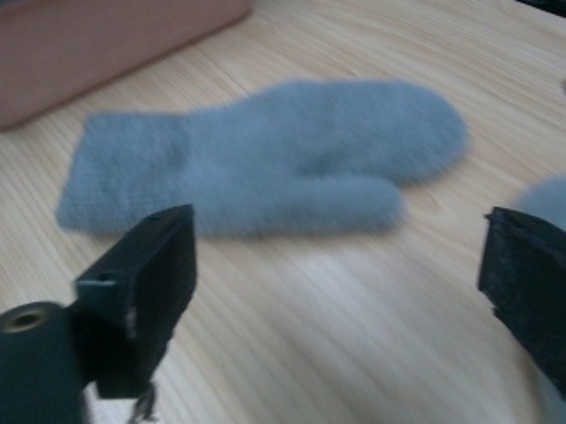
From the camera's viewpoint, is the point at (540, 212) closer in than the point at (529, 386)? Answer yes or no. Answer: no
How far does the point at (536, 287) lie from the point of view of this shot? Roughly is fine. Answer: 7cm
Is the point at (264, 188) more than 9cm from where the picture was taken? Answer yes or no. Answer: yes
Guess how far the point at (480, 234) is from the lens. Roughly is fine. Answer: 20cm
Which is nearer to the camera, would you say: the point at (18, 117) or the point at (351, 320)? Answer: the point at (351, 320)
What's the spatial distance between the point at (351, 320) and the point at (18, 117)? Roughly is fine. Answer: 26cm
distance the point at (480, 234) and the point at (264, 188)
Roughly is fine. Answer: 12cm
